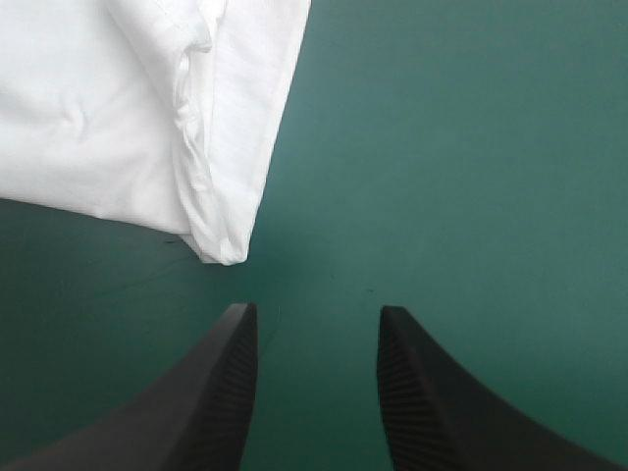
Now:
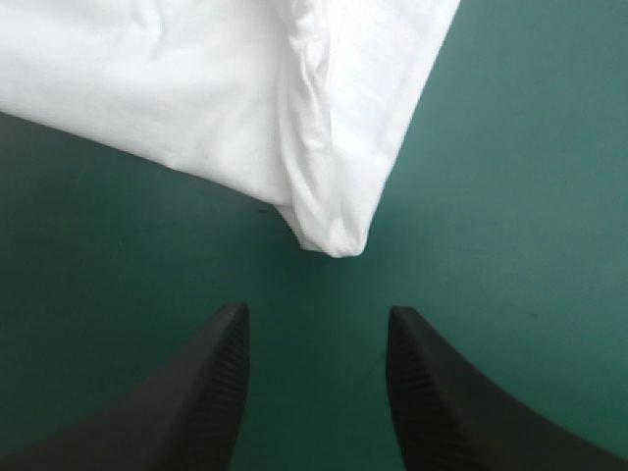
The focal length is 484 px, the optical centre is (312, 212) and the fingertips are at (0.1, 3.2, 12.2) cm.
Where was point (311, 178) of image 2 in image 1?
[201, 211]
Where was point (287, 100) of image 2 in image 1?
[179, 160]
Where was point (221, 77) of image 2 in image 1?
[130, 150]
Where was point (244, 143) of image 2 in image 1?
[152, 194]
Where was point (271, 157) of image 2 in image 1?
[173, 201]
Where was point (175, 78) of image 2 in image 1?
[97, 154]
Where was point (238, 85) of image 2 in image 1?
[144, 154]
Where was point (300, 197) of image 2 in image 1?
[195, 224]
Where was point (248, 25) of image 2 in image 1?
[147, 113]
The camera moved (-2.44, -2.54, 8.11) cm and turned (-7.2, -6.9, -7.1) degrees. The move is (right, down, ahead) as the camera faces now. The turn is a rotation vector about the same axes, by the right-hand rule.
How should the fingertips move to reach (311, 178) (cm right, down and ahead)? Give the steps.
Match in image 1: (201, 211)
Lens distortion: small
Corrected for the turn = (201, 211) rotated by (7.2, 6.9, 7.1) degrees = (265, 141)
Disparity in x = 265 - 311 = -46 px
Pixels from centre = 265 - 312 = -47 px
Depth = (focal length · move right - pixels from centre · move ahead) / disparity = (484 · (-2.44) - (-47) · 8.11) / (-46) = (-1180.96 - (-381.17)) / (-46) = -799.79 / (-46) = 17.4 cm
Right of the camera = (x - centre x) · depth / focal length = (311 - 312) · 17.4 / 484 = 0.0 cm
Down from the camera = (y - centre y) · depth / focal length = (178 - 212) · 17.4 / 484 = -1.2 cm
From the fingertips = (right, down, depth) - fingertips = (0.0, -1.2, 17.4) - (0.1, 3.2, 12.2) = (-0.1, -4.4, 5.2) cm
Between the fingers? no
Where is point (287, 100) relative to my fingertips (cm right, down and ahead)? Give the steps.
Match in image 1: (179, 160)
Lens distortion: small
Corrected for the turn = (179, 160) rotated by (7.2, 6.9, 7.1) degrees = (249, 87)
Disparity in x = 249 - 287 = -38 px
Pixels from centre = 249 - 312 = -63 px
Depth = (focal length · move right - pixels from centre · move ahead) / disparity = (484 · (-2.44) - (-63) · 8.11) / (-38) = (-1180.96 - (-510.93)) / (-38) = -670.03 / (-38) = 17.6 cm
Right of the camera = (x - centre x) · depth / focal length = (287 - 312) · 17.6 / 484 = -0.9 cm
Down from the camera = (y - centre y) · depth / focal length = (100 - 212) · 17.6 / 484 = -4.1 cm
From the fingertips = (right, down, depth) - fingertips = (-0.9, -4.1, 17.6) - (0.1, 3.2, 12.2) = (-1.0, -7.3, 5.4) cm
Between the fingers? no
